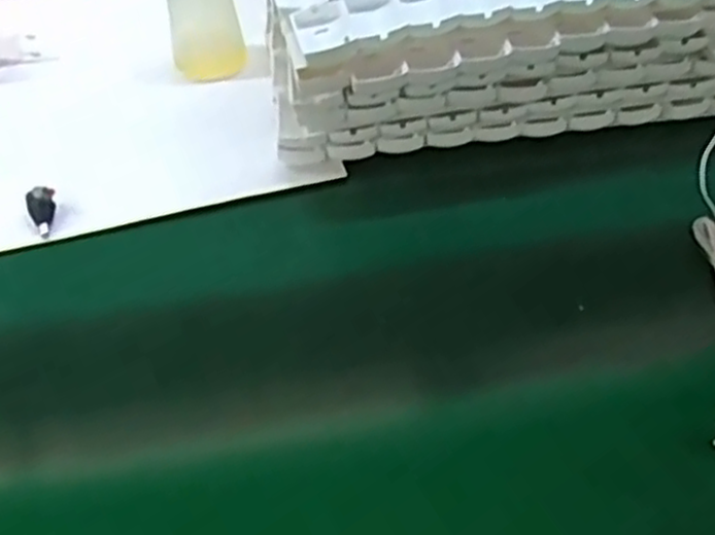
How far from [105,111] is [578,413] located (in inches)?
19.79

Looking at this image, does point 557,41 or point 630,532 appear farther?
point 630,532

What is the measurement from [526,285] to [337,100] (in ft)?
0.87

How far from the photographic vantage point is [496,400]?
814 millimetres

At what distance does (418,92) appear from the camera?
605 mm

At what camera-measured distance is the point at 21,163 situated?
2.164 feet

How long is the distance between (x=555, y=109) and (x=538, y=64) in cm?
5.8

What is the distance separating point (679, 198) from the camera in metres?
0.58

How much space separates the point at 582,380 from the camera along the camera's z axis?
0.74 meters

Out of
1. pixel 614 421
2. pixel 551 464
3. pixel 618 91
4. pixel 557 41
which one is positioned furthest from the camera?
pixel 551 464

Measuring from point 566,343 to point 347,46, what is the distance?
0.35m

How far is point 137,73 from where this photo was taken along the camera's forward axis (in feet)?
2.48

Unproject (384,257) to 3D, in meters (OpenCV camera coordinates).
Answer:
(0.027, -0.010, 0.773)

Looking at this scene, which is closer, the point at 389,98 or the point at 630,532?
the point at 389,98

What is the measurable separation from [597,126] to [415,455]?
0.40 m

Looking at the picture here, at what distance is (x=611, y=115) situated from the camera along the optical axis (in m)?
0.65

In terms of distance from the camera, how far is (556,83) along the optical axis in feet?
2.03

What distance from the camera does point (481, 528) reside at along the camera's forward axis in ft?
2.82

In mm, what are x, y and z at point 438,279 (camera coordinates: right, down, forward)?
(78, 11, 779)

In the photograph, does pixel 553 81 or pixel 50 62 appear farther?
pixel 50 62

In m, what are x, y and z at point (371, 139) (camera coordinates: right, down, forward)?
(0.011, -0.102, 0.635)

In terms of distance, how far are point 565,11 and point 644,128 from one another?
0.14 meters

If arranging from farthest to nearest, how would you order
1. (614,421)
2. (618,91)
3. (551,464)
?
1. (551,464)
2. (614,421)
3. (618,91)
